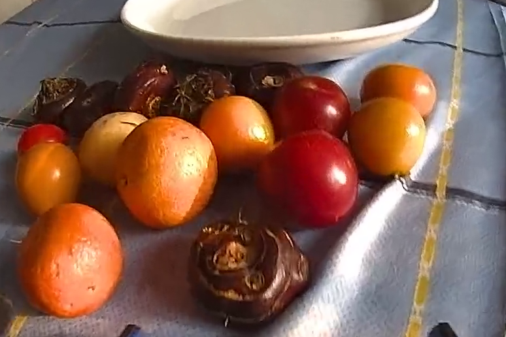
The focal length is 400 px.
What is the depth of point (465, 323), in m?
0.14
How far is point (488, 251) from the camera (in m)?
0.16
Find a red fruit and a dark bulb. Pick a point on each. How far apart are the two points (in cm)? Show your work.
Red fruit: pixel (310, 177), depth ≈ 15.1 cm
Dark bulb: pixel (248, 270), depth ≈ 13.7 cm
Gap across the image ≈ 3.9 cm
Depth gap = 15.1 - 13.7 = 1.4 cm
Distance = sqrt(gap across the image^2 + depth gap^2) = sqrt(3.9^2 + 1.4^2) = 4.1 cm
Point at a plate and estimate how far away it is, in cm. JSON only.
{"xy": [281, 1], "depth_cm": 32.7}
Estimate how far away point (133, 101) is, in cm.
19.8
